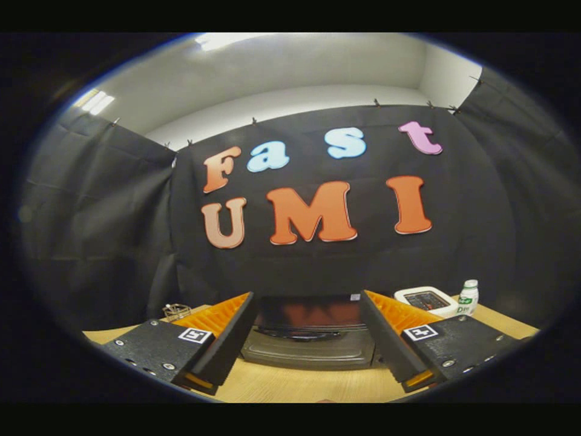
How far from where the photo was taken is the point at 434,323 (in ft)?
0.202

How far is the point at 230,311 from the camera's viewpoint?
0.111 meters

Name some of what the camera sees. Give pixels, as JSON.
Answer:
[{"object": "wooden table", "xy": [302, 384]}, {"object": "white kitchen scale", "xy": [426, 301]}, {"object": "small white bottle", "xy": [468, 296]}, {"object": "toaster oven", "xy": [308, 339]}]

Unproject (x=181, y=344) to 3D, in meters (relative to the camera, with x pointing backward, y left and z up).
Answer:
(-0.057, 0.051, -0.064)

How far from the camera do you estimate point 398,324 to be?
0.079 m

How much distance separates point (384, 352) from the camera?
0.224ft

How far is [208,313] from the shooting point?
0.103m

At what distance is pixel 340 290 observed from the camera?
2.580ft

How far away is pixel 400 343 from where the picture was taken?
0.059m

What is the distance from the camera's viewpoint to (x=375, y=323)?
9.3 cm
